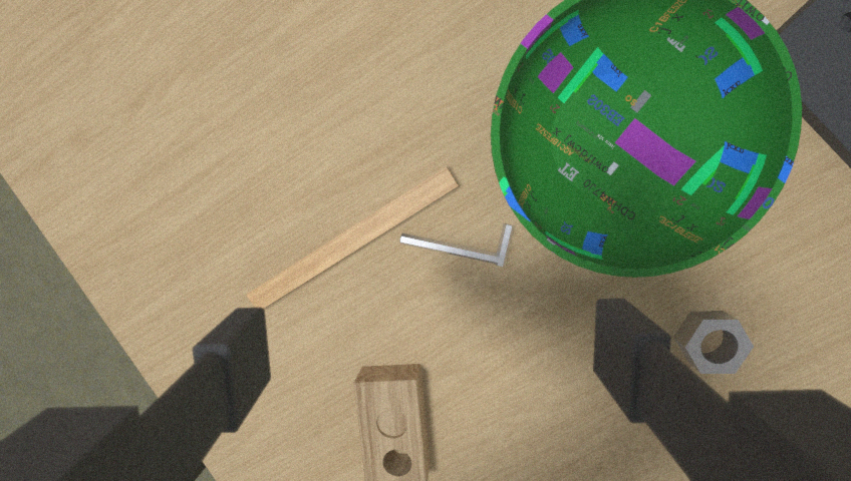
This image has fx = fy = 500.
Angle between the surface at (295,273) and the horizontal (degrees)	0
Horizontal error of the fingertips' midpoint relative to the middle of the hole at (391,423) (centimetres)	14.3
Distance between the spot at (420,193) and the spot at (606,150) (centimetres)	13.1
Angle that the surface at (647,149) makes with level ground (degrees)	0
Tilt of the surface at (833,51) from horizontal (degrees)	0
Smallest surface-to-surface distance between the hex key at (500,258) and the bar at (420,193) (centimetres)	0.8
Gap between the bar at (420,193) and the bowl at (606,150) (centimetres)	3.8
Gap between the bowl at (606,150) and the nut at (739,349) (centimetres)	5.9
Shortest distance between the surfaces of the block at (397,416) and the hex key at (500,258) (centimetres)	8.8
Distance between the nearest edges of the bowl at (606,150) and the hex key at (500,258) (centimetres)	2.5
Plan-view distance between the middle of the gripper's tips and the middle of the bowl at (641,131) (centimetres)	12.6
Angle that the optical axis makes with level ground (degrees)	80
